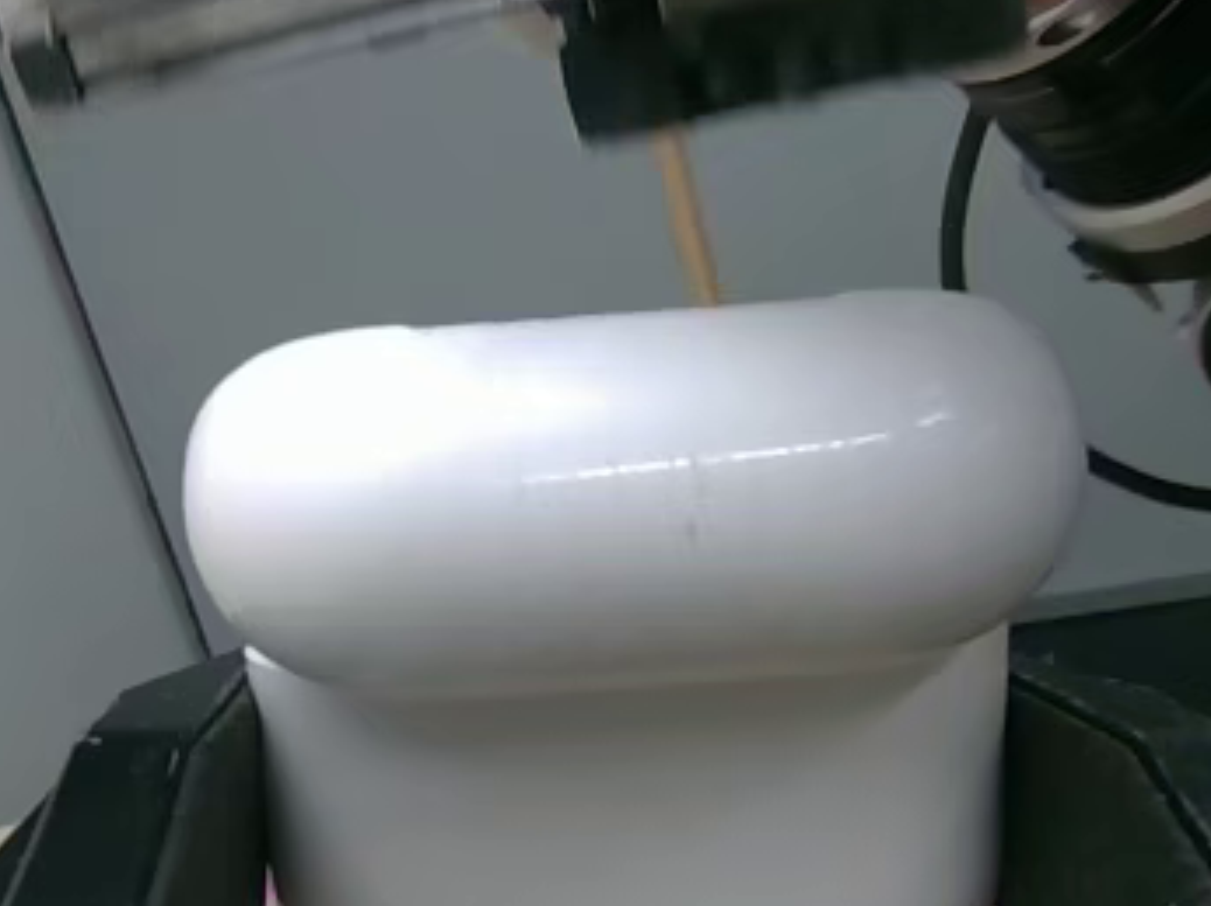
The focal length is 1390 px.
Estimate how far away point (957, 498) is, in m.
0.072
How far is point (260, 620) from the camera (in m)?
0.077
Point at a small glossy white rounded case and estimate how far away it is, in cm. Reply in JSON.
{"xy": [621, 610], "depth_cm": 7.4}
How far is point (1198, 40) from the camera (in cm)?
23.8
